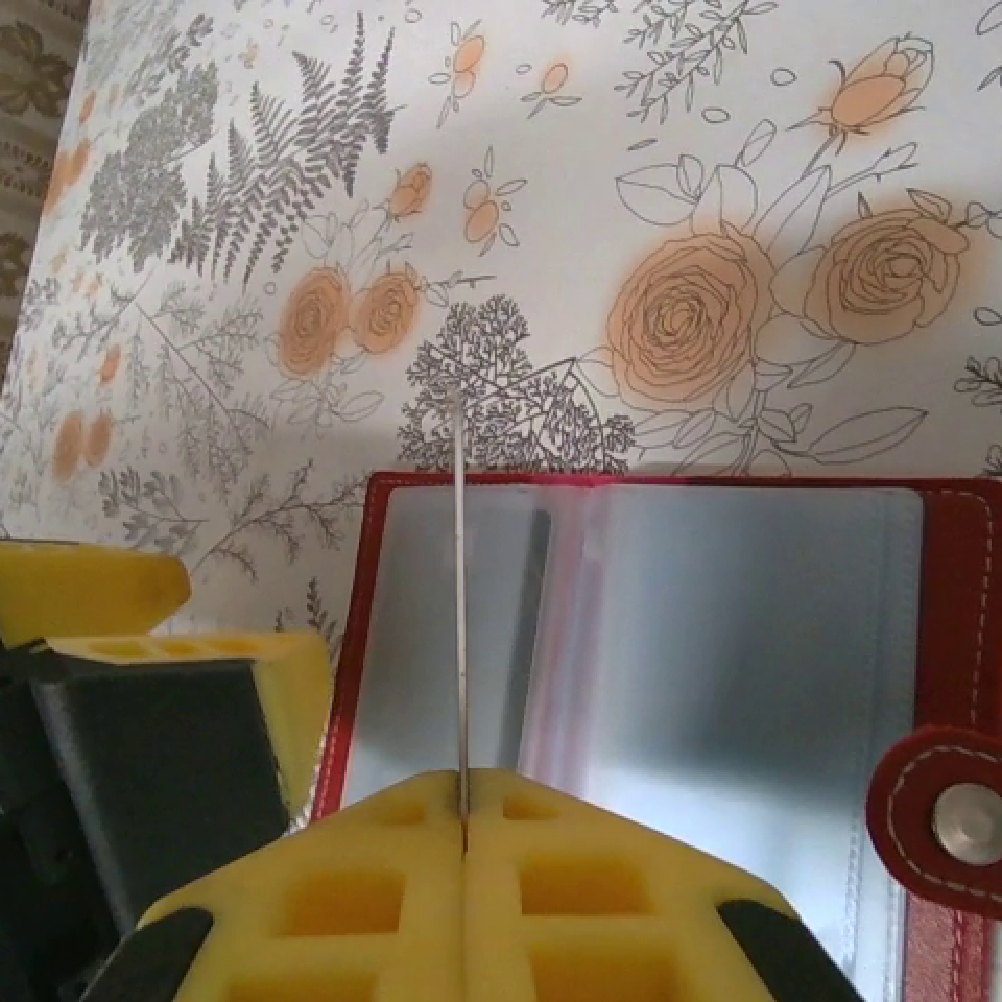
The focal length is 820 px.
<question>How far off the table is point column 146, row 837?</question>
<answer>Approximately 81 mm</answer>
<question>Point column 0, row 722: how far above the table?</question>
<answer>Approximately 106 mm</answer>
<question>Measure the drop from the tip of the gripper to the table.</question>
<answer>Approximately 80 mm</answer>
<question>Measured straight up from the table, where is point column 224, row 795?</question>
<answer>Approximately 67 mm</answer>
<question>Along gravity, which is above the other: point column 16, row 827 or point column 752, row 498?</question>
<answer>Point column 16, row 827</answer>
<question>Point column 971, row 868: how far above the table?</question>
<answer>Approximately 17 mm</answer>
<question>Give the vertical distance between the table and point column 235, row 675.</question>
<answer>Approximately 70 mm</answer>
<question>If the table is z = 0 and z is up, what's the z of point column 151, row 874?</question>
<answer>Approximately 79 mm</answer>
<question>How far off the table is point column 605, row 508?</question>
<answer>Approximately 0 mm</answer>
